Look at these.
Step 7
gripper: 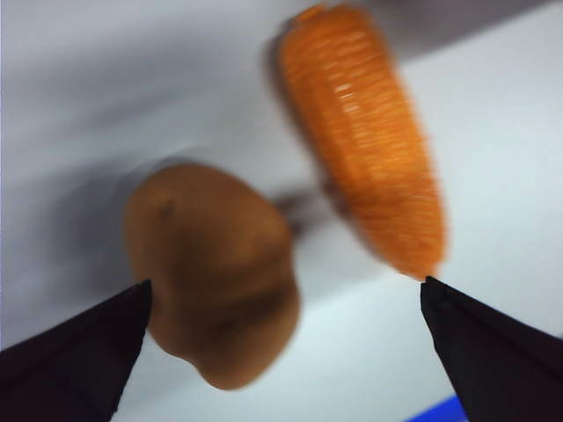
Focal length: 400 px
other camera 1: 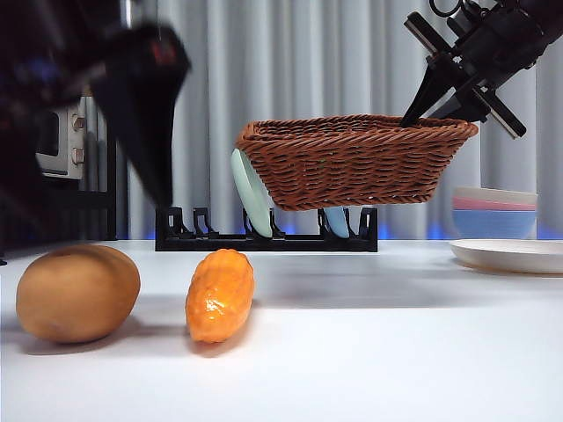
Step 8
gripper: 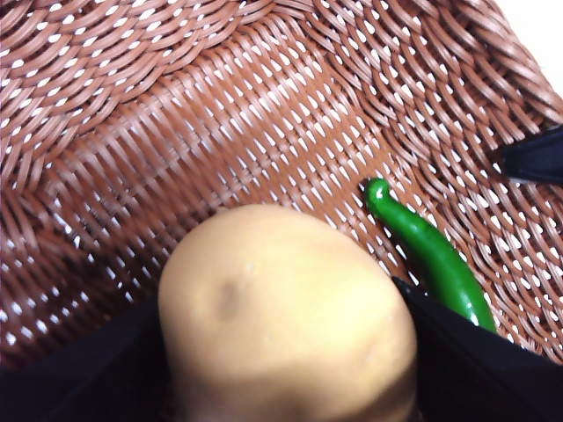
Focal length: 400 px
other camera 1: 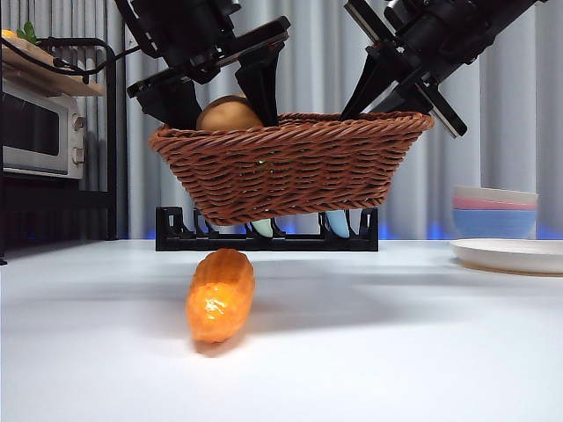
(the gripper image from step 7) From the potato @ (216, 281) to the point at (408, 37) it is 169 millimetres.
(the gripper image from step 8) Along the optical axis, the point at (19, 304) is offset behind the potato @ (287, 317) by 80 millimetres.
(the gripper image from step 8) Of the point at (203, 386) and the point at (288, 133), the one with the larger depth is the point at (288, 133).
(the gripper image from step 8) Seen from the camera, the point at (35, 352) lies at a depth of 161 millimetres.
